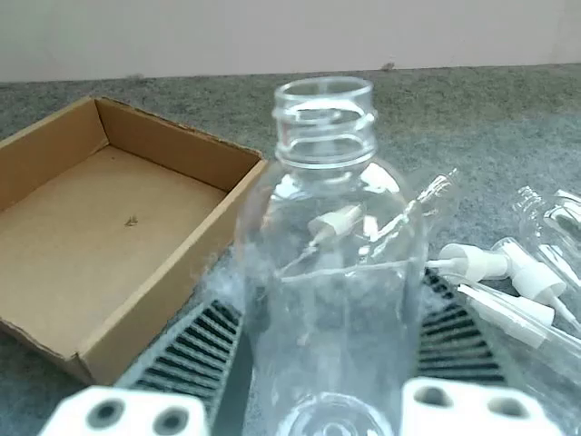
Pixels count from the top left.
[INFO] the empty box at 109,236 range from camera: 26.3 cm
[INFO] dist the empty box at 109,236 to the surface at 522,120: 37.7 cm
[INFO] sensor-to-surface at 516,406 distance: 7.4 cm
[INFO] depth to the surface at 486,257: 24.7 cm
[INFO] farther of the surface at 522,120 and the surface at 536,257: The surface at 522,120
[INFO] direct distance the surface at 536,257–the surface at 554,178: 10.0 cm
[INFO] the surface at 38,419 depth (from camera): 18.5 cm
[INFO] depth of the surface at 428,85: 43.3 cm
